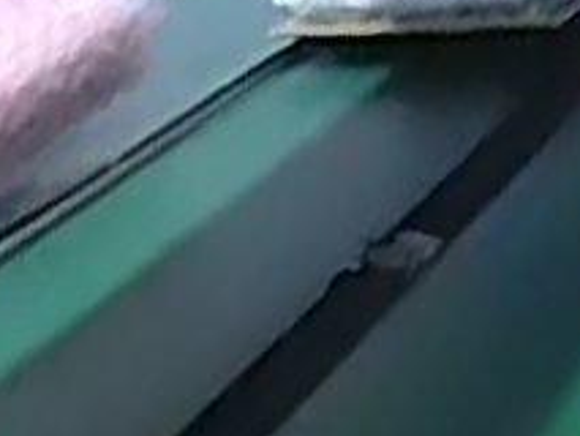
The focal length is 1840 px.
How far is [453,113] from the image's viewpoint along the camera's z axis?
150.9 cm

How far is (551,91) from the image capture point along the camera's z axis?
1432mm

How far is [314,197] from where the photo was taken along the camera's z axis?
1.491 m

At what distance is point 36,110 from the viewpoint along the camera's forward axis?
156.8 cm

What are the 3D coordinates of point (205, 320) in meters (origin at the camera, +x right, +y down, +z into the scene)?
(-0.060, 0.074, 1.362)

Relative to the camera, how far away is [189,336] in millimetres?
1352

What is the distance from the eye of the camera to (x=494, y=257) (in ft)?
4.282

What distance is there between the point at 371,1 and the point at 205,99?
0.186m

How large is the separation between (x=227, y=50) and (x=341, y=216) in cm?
26.7

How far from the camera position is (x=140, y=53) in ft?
5.221

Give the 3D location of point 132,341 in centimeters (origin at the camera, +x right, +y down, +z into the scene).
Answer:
(-11.1, 8.8, 134.0)

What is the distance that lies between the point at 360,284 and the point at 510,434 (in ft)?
0.941

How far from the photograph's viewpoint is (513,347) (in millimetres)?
1342

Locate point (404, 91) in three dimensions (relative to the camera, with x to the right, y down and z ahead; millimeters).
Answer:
(98, -109, 1586)

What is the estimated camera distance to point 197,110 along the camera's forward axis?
1.613 meters
